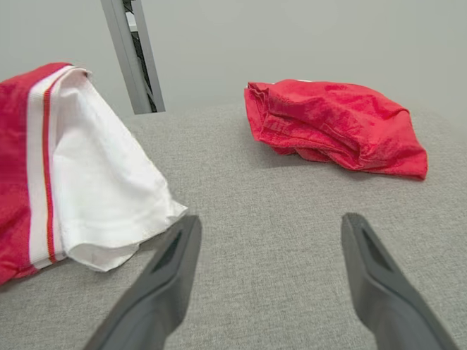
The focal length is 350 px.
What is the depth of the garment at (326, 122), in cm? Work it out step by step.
Actual size ≈ 15.2 cm
Endpoints: (247, 112), (415, 135)
Size in pixels = √((415 - 247)² + (135 - 112)²) = 170 px
Distance from the camera = focal length · actual size / size in pixels = 350 · 15.2 / 170 = 31.3 cm
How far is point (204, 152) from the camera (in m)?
0.35
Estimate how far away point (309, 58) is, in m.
0.75
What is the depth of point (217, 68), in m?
0.73
